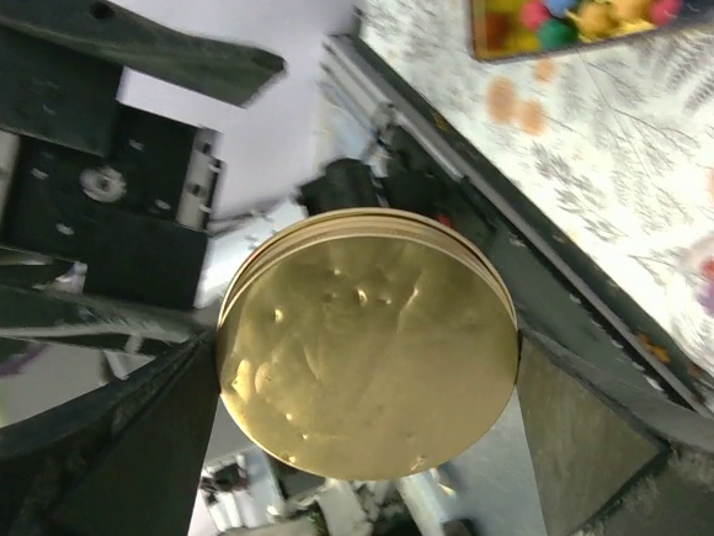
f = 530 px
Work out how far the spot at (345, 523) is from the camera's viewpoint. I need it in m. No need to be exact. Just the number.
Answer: 1.04
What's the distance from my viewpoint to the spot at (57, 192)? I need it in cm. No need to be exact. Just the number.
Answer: 23
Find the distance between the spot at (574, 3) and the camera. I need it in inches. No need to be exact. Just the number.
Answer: 14
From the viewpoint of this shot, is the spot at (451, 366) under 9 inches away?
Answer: yes
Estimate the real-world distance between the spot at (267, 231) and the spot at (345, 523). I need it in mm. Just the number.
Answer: 738
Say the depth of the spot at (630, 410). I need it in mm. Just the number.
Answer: 83
